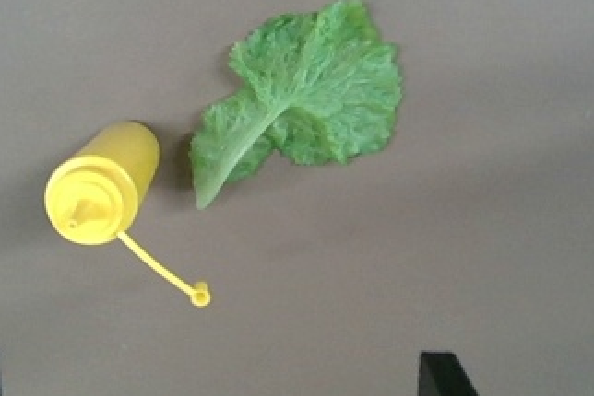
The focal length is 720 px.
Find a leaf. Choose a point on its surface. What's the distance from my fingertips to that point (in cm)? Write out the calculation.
Where the fingertips would meet: pixel (215, 369), depth ≈ 16.4 cm
Leaf: pixel (318, 98), depth ≈ 48.7 cm
Ahead = object depth − fingertip depth = 48.7 − 16.4 = 32.3 cm
Right of the fingertips ≈ 4.8 cm
Down from the fingertips ≈ -6.7 cm
Total distance = √(ahead² + right² + down²) = √(32.3² + 4.8² + (-6.7)²) = 33.3 cm
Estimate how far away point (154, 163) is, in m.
0.469
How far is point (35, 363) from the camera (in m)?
0.524
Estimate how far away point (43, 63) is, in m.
0.493
